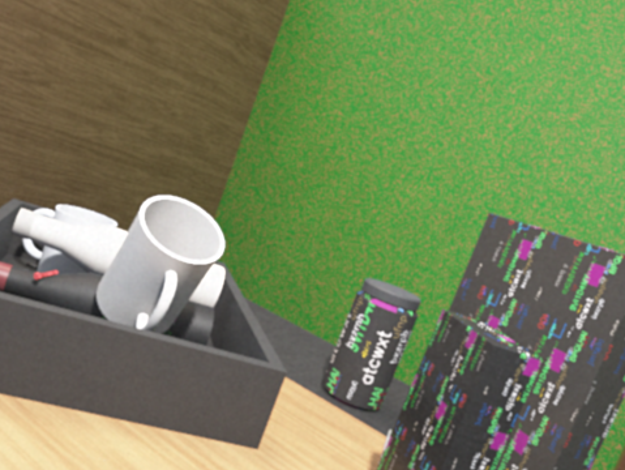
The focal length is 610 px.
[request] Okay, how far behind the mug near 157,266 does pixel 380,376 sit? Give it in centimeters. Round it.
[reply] approx. 18 cm
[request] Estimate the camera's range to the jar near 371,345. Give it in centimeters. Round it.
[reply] approx. 71 cm
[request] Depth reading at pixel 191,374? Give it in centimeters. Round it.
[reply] approx. 49 cm
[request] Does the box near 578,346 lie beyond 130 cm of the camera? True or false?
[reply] false
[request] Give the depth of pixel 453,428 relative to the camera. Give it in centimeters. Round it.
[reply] approx. 41 cm
